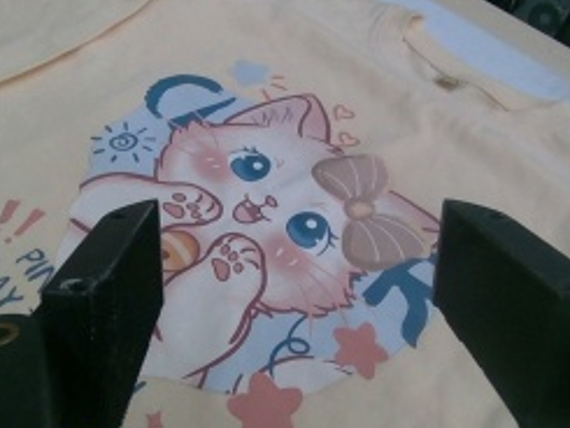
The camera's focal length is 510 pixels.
**Question:** Between the spot at 340,229 and the spot at 357,36, which is nearer the lens?
**Answer:** the spot at 340,229

**Question:** Which of the spot at 401,301 or the spot at 159,422 is the shorter distance from the camera?
**Answer:** the spot at 159,422

**Question:** Distance of the spot at 403,350 from the lens? A rough figure will do.
**Answer:** 0.21m

**Question:** What distance separates the spot at 233,298 from the camera? A rough figure will do.
**Answer:** 0.22m

**Question:** What is the depth value of the spot at 419,305? A rough figure will do.
**Answer:** 0.23m

